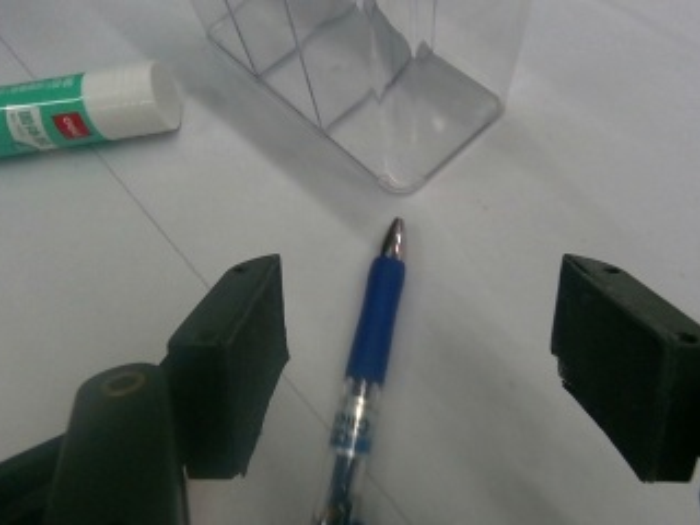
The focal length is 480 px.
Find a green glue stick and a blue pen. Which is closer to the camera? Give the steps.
Green glue stick: at (47, 117), depth: about 17.0 cm
Blue pen: at (375, 329), depth: about 14.3 cm
Comparison: 14.3 < 17.0
Closer: blue pen
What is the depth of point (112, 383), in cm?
6.5
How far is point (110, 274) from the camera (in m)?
0.167
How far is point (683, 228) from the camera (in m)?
0.157
